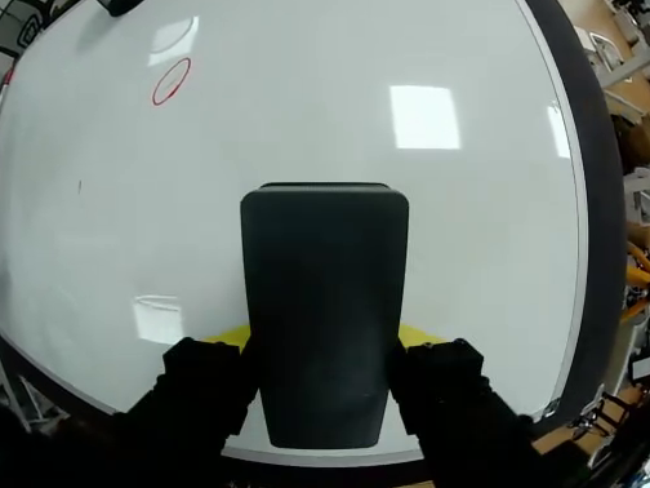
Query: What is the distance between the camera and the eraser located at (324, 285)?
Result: 81 mm.
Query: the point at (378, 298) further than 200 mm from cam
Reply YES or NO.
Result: NO.
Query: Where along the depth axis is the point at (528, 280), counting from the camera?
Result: 158 mm.
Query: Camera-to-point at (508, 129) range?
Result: 152 mm.
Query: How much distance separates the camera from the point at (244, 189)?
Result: 163 mm.
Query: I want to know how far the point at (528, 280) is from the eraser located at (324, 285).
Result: 169 mm.
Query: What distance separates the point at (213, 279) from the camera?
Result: 167 mm.
